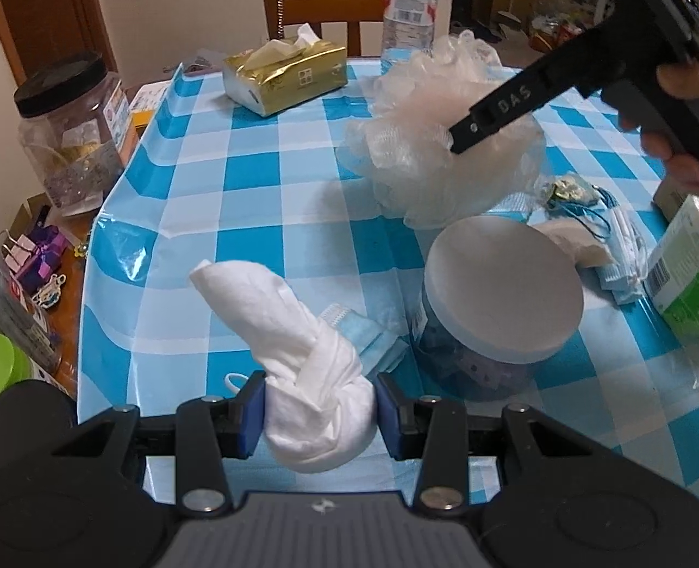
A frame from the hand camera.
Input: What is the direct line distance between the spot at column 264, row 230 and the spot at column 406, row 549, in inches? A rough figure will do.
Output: 12
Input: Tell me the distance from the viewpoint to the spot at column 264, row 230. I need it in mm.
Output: 332
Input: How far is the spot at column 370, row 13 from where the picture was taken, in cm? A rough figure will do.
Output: 76
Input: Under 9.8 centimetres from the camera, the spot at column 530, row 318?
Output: Nope
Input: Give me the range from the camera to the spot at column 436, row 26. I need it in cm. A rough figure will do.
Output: 182
